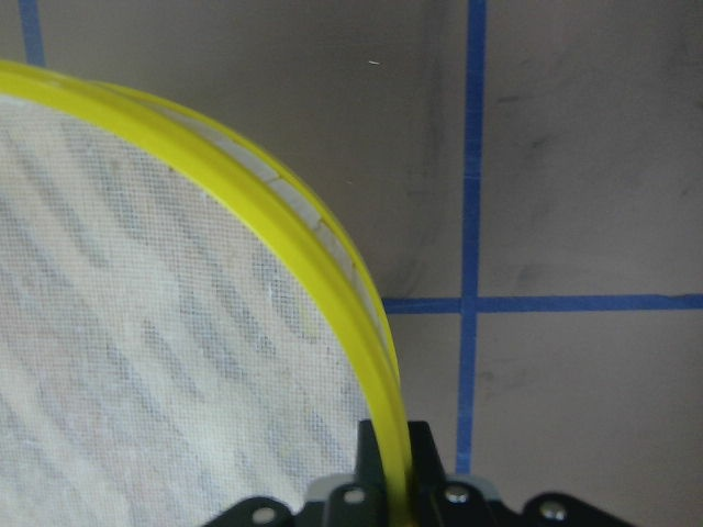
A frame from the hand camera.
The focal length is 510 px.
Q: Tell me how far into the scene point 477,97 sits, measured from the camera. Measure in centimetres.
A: 28.1 centimetres
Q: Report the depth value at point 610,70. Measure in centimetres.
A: 27.8 centimetres
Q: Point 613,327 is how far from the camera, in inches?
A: 12.3 inches
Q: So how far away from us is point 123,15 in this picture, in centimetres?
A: 27.0 centimetres
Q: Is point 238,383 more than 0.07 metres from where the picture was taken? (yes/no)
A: Yes
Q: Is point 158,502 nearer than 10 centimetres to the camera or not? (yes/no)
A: No
